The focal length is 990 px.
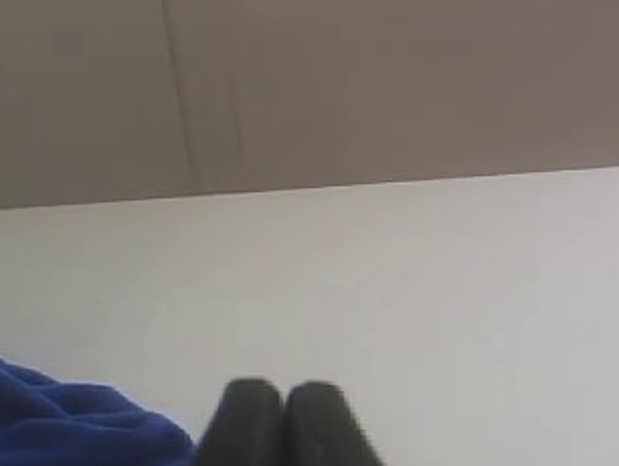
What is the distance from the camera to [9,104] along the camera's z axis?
1.064 metres

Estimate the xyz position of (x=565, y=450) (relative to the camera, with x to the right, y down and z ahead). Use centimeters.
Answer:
(11.4, 9.7, 45.6)

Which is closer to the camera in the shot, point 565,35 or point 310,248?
point 310,248

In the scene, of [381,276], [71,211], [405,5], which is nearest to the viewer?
[381,276]

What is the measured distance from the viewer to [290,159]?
3.620 ft

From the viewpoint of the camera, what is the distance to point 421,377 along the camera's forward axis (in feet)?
1.706

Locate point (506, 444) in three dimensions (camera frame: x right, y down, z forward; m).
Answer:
(0.090, 0.096, 0.463)

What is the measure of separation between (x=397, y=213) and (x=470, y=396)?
23.5 centimetres

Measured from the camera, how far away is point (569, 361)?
0.521 m

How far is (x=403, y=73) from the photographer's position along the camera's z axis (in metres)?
1.070

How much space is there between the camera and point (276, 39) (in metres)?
1.048

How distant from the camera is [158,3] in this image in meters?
1.028

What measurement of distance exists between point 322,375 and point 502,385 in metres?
0.093

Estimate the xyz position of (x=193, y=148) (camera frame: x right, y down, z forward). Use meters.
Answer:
(-0.129, -0.093, 1.093)

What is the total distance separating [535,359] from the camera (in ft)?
1.725

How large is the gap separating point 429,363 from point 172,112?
2.024ft

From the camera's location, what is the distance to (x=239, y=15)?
103.6 cm

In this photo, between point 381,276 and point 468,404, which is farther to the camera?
point 381,276

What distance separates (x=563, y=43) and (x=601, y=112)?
9.2 centimetres

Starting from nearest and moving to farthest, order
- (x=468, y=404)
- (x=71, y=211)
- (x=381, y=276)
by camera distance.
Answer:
1. (x=468, y=404)
2. (x=381, y=276)
3. (x=71, y=211)

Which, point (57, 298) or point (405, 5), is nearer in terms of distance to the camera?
point (57, 298)

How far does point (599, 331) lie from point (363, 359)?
128 millimetres

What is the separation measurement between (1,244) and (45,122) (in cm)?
35.6
